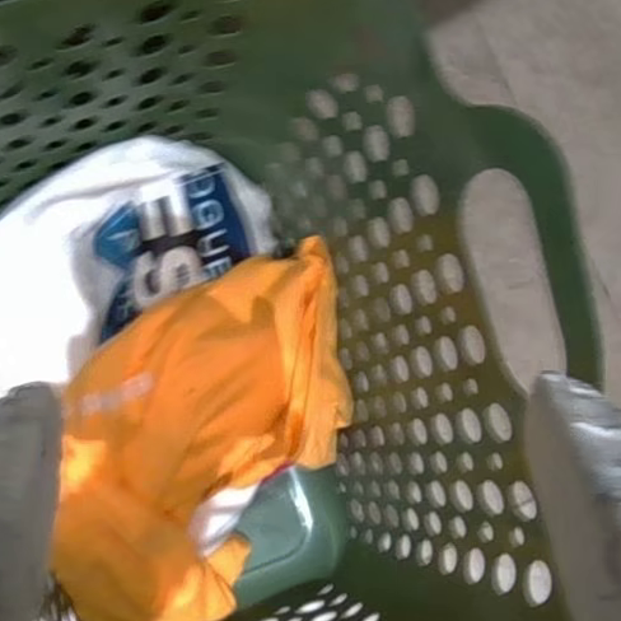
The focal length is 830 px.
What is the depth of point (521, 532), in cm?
41.3
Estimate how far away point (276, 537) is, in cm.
65.1
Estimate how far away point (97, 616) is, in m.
0.530
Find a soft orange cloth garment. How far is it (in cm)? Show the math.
Pixel: (209, 402)
Endpoints: (76, 608), (322, 240)
Apparent size = sqrt((322 - 76)^2 + (608 - 240)^2) = 443 px
True size: about 28.5 cm
Distance from the camera = focal length * true size / apparent size = 830 * 28.5 / 443 = 53.4 cm
